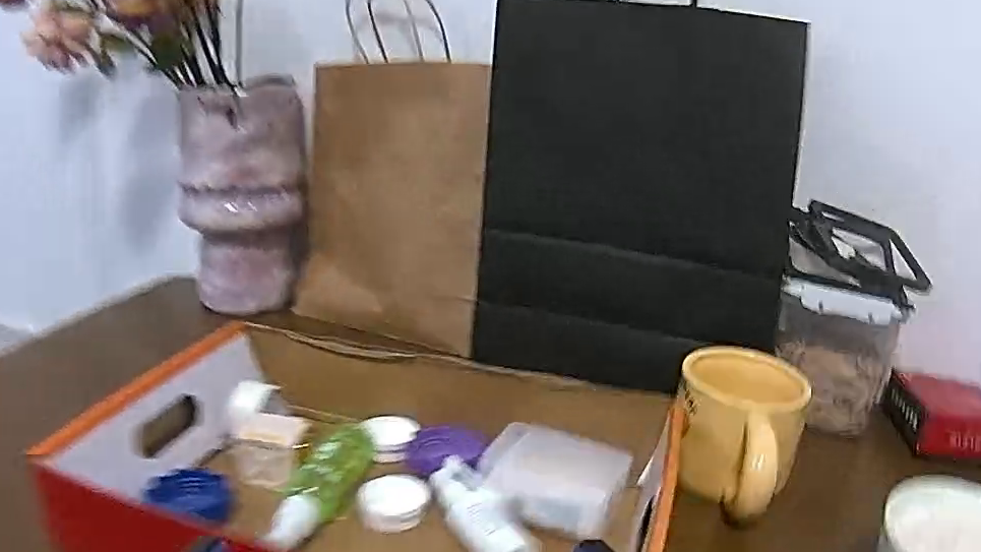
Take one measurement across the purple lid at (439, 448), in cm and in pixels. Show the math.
Physical size ~ 5.8 cm
Edge pixels: (401, 458), (484, 438)
Size in pixels = sqrt((484 - 401)**2 + (458 - 438)**2) = 85 px
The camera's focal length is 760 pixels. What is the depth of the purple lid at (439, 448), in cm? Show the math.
Distance from the camera = focal length * physical size / size in pixels = 760 * 5.8 / 85 = 51.9 cm
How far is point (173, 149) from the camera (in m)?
0.883
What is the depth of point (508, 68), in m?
0.571
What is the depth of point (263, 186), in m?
0.726
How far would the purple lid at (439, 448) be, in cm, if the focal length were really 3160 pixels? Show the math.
Distance from the camera = focal length * physical size / size in pixels = 3160 * 5.8 / 85 = 215.6 cm
